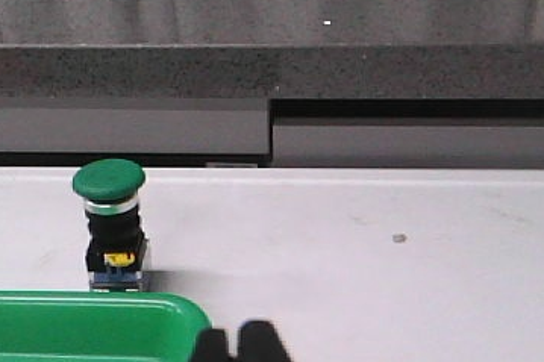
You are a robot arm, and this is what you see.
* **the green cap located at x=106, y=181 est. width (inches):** 1.5
